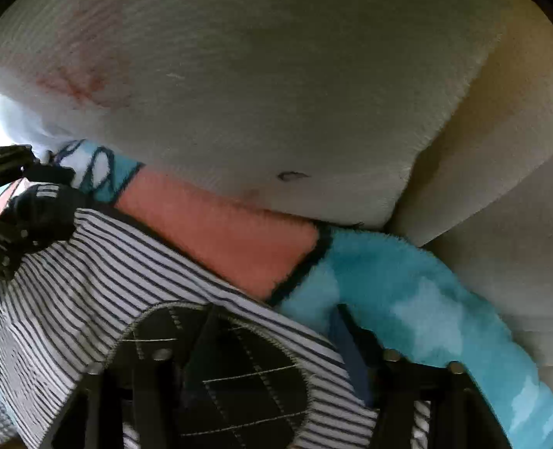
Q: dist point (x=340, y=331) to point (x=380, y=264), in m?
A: 0.037
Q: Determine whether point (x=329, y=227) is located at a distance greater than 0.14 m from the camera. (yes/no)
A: No
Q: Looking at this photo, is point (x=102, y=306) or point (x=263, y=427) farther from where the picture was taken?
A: point (x=102, y=306)
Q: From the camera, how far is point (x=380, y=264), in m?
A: 0.103
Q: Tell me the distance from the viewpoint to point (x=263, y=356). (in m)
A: 0.092
